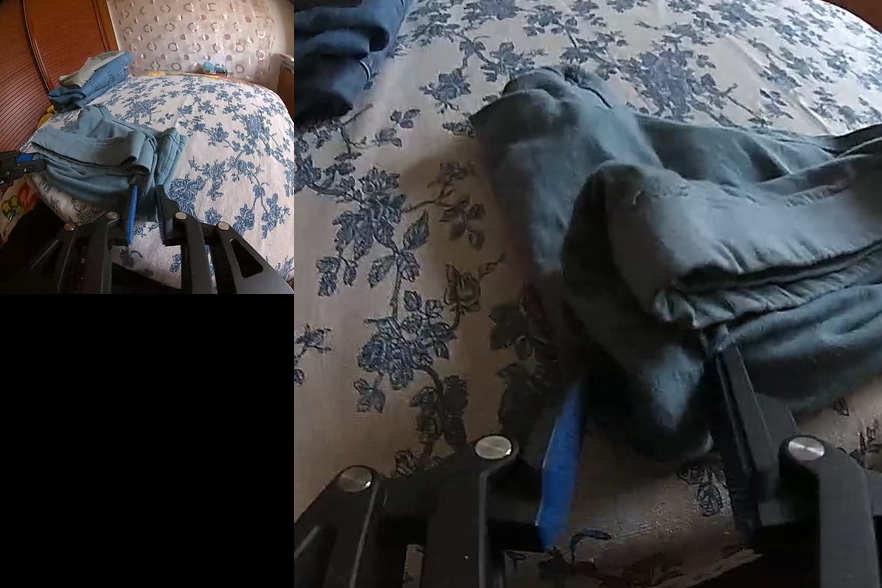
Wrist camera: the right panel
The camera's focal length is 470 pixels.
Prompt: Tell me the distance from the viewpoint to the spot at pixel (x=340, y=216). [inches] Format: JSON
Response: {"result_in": 6.8}

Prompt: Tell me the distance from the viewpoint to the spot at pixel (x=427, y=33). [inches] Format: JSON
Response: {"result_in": 11.2}

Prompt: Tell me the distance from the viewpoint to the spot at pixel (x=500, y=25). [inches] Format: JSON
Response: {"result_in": 11.6}

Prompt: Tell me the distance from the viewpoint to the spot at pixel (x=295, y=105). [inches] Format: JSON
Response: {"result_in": 7.8}

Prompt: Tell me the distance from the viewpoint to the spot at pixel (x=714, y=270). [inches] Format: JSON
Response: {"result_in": 4.2}

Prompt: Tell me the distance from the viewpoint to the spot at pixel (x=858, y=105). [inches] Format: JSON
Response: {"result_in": 11.0}

